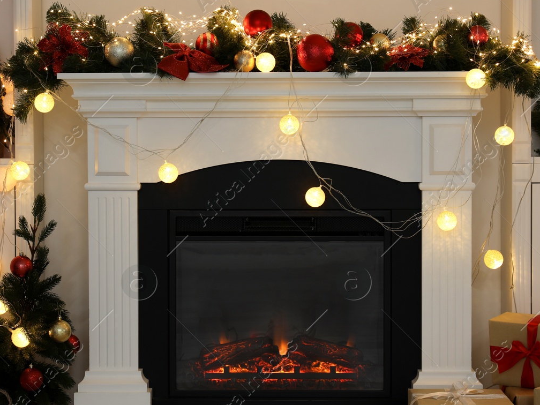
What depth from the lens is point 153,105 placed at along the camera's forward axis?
7.48ft

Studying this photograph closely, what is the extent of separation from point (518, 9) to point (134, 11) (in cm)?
162

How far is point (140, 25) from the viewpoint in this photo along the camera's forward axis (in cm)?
223

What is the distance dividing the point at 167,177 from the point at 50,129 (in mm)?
721

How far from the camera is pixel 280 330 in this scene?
2.44 meters

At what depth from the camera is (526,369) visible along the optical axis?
2311 millimetres

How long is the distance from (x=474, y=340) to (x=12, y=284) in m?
1.93

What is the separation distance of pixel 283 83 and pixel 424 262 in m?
0.87

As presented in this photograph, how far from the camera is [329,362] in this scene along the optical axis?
8.02ft

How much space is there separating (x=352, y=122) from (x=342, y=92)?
0.49ft

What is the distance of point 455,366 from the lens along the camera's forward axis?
94.4 inches

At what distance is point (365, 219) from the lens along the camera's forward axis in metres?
2.40

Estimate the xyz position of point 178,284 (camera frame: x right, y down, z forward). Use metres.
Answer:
(-0.36, 0.32, 2.41)

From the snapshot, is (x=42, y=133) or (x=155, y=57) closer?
(x=155, y=57)

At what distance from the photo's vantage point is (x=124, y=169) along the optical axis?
2.32 metres

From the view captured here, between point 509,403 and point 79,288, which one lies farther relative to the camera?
point 79,288

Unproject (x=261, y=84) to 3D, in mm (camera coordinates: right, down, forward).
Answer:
(-33, -439, 2251)

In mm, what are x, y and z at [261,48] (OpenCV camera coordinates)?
(-33, -574, 2239)

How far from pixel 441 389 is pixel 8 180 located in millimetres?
1882

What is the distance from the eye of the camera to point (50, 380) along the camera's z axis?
236 cm
